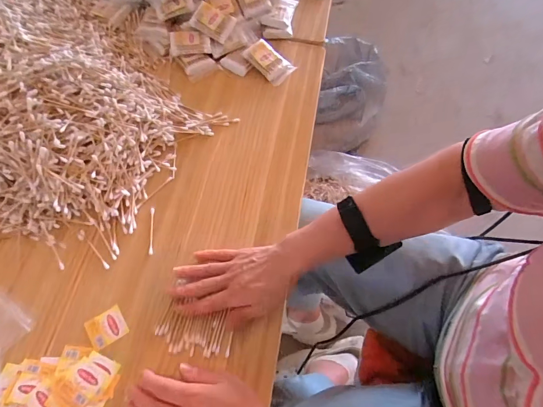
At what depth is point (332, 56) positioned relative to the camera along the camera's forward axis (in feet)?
4.368

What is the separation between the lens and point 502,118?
1.906 meters

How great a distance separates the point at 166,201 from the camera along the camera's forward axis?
0.549 metres

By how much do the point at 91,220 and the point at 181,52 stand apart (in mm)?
383

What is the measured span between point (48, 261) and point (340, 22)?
1.844 m

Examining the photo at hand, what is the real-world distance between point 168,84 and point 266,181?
10.89 inches

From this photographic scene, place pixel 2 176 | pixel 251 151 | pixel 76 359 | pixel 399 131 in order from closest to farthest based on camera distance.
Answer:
pixel 76 359
pixel 2 176
pixel 251 151
pixel 399 131

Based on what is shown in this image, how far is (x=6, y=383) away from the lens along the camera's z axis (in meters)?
0.416

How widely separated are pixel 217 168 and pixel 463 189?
1.254 ft

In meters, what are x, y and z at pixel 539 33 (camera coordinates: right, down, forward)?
(1.337, -0.848, 1.722)

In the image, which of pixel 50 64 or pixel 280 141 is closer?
pixel 50 64

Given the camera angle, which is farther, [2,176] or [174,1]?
[174,1]

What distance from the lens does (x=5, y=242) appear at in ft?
1.640

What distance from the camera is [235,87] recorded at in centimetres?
70.2

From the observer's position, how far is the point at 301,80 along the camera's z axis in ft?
2.336

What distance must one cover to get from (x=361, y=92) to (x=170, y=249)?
98.1cm

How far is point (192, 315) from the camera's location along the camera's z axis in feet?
1.495

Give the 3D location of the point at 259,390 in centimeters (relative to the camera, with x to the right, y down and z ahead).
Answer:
(-1.5, 23.5, 43.5)

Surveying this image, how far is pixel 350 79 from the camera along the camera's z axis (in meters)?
1.262

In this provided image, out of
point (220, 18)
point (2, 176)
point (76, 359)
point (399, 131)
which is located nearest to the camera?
point (76, 359)

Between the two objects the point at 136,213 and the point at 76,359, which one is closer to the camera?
the point at 76,359

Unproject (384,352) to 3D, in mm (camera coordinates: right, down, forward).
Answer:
(169, 222, 517)

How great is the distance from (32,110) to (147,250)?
0.263 metres
